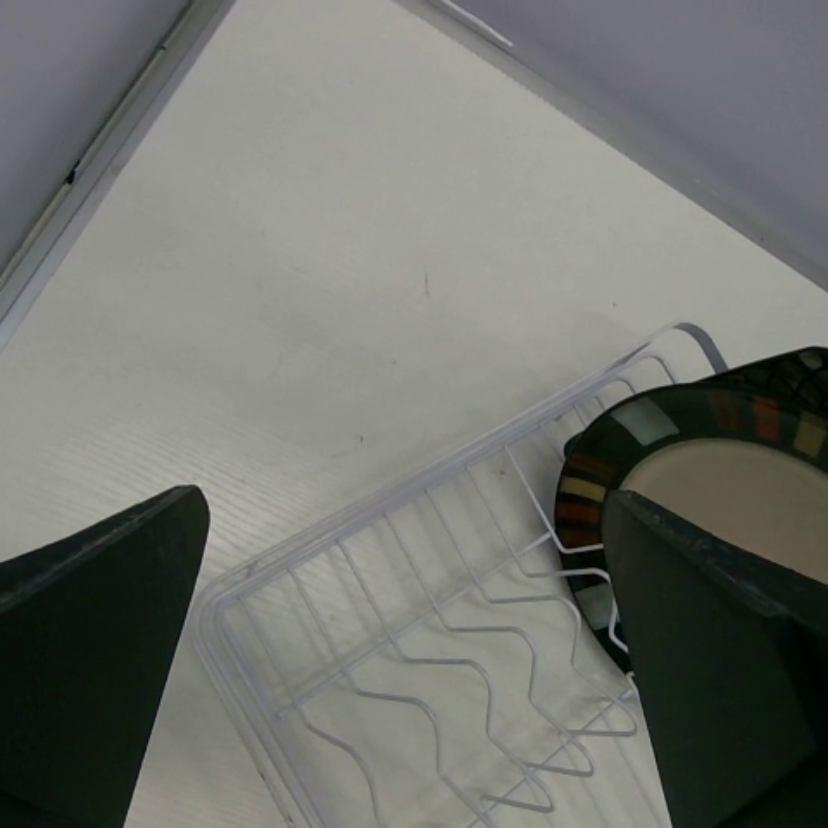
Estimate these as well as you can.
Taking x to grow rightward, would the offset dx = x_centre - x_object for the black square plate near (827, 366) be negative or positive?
negative
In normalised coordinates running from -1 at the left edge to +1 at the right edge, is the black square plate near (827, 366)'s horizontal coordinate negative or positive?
positive
